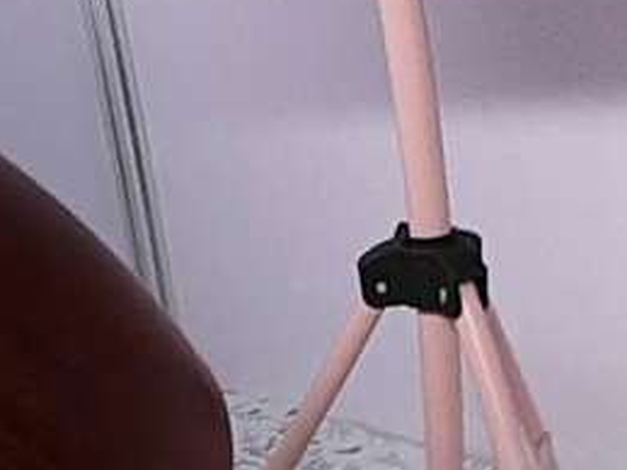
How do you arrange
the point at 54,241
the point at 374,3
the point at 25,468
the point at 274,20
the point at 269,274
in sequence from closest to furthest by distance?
1. the point at 25,468
2. the point at 54,241
3. the point at 374,3
4. the point at 274,20
5. the point at 269,274

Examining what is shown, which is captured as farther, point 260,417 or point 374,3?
point 260,417

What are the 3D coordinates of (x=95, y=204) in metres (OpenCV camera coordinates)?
(-0.237, -0.034, 0.882)

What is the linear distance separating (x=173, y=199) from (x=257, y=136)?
154mm

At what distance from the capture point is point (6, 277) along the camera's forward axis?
0.401ft

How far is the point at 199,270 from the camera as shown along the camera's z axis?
2.922 feet

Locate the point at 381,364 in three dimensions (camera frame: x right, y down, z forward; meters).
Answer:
(0.064, 0.118, 0.761)

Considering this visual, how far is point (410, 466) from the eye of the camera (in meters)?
0.716

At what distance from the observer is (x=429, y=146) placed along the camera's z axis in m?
0.343

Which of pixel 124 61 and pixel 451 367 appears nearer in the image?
pixel 451 367

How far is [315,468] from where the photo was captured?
28.60 inches

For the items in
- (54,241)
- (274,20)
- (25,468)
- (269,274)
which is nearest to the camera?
(25,468)

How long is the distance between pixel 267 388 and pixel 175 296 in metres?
0.157

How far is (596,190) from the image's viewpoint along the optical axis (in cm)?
58.2

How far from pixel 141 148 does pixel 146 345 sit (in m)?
0.774

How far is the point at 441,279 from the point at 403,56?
0.092 metres

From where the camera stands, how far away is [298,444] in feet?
1.288

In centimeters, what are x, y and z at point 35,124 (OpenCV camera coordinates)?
(-28.4, -11.7, 81.4)

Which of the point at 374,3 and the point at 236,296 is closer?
the point at 374,3

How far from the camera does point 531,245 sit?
0.630 meters

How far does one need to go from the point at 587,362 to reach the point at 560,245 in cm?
9.3

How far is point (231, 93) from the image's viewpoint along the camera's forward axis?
2.586ft

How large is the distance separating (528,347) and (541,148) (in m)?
0.160
